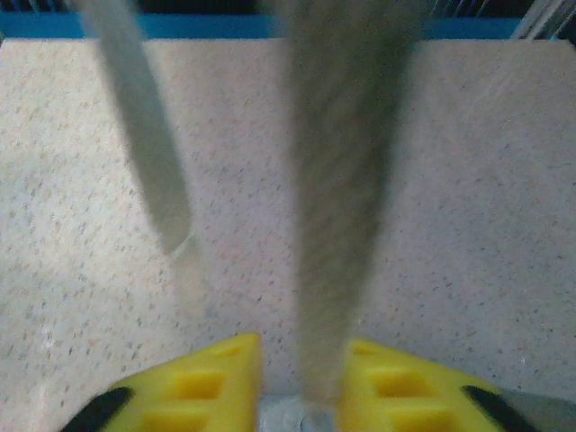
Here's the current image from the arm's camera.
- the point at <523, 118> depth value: 39.6 cm
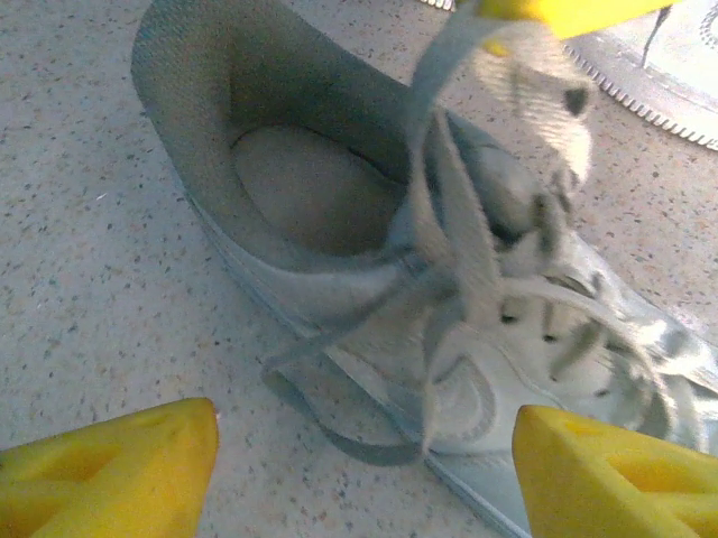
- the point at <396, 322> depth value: 11.0 cm
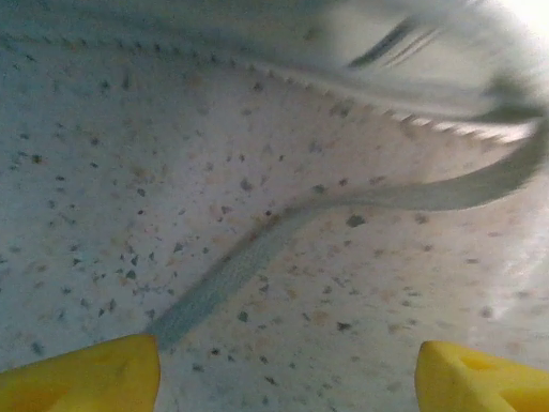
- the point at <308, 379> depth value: 11.0 cm
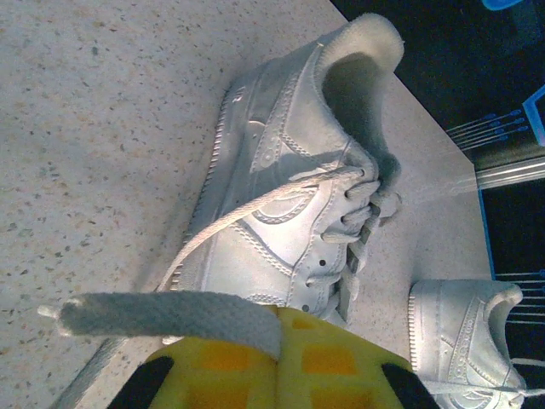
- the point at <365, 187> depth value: 17.4 cm
